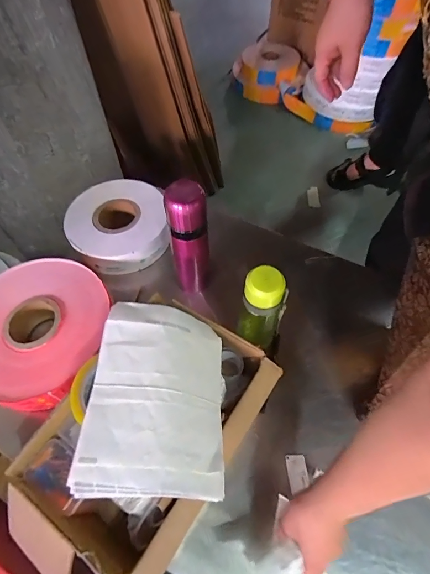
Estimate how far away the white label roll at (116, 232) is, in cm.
69.4
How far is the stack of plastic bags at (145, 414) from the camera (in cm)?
41.7
